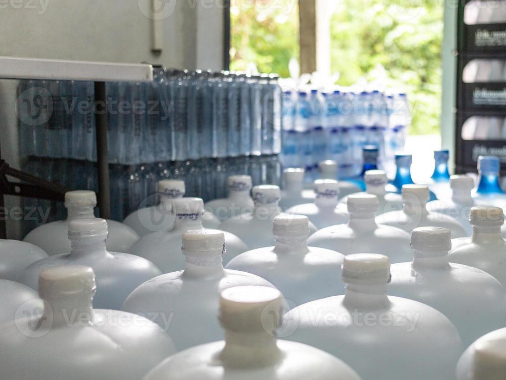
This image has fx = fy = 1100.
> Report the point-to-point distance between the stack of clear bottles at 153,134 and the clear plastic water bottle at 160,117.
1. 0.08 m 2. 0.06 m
2
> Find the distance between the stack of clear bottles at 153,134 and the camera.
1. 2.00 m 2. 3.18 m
2
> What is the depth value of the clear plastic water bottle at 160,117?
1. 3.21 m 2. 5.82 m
1
